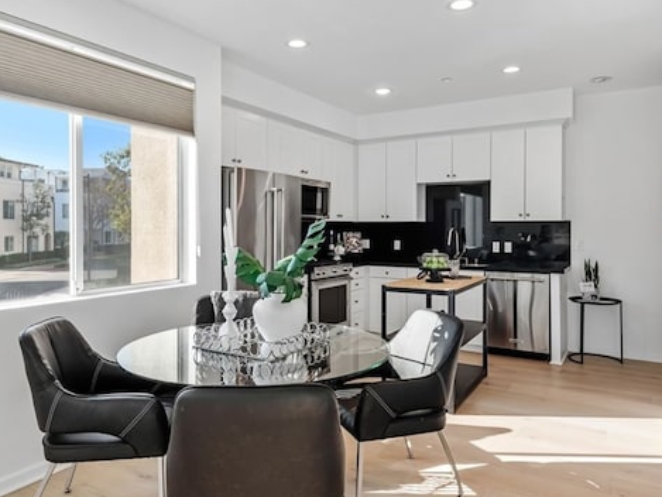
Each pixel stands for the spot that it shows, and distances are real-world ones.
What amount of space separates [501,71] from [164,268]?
3.18 metres

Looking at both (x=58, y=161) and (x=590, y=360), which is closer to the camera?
(x=58, y=161)

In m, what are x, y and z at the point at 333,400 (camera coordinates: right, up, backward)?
(0.01, -0.42, -1.43)

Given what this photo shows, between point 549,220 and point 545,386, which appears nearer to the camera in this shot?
point 545,386

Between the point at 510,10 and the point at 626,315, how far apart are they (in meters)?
3.52

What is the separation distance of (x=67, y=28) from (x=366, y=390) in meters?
2.42

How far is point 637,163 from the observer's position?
5.20 metres

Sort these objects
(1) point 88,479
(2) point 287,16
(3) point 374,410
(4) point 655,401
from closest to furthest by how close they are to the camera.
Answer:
(3) point 374,410
(1) point 88,479
(2) point 287,16
(4) point 655,401

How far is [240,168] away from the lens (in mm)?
4178

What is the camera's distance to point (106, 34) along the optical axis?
115 inches

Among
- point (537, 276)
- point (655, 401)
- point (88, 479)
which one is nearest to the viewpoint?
point (88, 479)

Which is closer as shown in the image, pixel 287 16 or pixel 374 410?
pixel 374 410

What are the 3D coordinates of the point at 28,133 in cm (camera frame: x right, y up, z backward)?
(-163, 62, -274)

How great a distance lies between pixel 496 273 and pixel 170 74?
12.0 ft

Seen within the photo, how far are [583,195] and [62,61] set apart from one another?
4913 mm

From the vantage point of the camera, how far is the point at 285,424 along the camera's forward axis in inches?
53.9

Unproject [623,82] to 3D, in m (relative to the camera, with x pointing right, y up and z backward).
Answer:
(2.70, 1.54, -4.87)

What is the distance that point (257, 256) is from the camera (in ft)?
14.2

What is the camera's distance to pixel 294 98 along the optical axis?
492 centimetres

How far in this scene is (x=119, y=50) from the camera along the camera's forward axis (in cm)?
299

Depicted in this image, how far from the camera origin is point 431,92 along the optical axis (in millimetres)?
5083

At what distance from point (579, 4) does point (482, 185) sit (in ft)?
9.42

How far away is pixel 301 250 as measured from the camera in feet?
7.17
